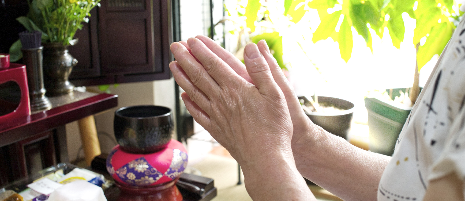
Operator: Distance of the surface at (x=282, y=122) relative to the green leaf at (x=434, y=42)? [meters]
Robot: 0.53m
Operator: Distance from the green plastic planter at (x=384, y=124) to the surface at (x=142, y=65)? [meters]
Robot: 0.85m
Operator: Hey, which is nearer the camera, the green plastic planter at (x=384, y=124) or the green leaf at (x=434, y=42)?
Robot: The green leaf
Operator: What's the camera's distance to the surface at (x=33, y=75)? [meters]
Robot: 1.28m
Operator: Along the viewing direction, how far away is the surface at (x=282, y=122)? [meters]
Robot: 0.88m
